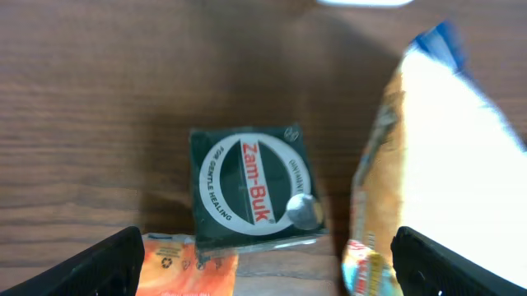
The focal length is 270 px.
1. Within 18 millimeters, is the end effector aimed at the dark green Zam-Buk box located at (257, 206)?
Yes
2. Within 40 millimeters, is the end effector aimed at the orange-red packet?
No
3. What's the forward offset of the orange-red packet from the fingertips along the tool axis? No need to be exact. Use a full sentence.
The forward distance from the fingertips along the approach axis to the orange-red packet is 13 millimeters.
4. Give the along-axis distance from the fingertip plane to the dark green Zam-Buk box. No need to be exact. Use a full sentence.
Along the tool axis, the dark green Zam-Buk box sits beyond the tool tip by 29 millimeters.
